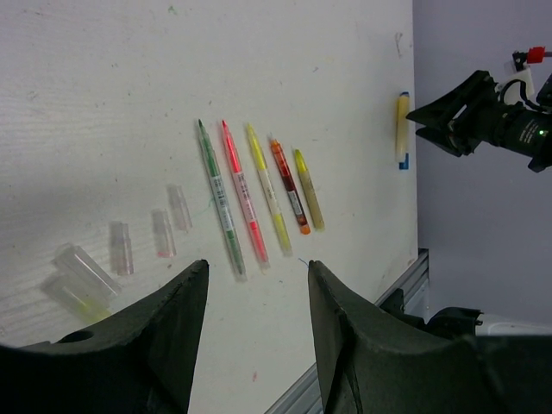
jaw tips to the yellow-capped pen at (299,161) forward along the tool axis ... 201 mm
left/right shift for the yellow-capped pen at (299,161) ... right: 29 mm
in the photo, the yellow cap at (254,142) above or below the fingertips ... above
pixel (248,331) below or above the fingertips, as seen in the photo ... below
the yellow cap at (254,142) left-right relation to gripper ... left
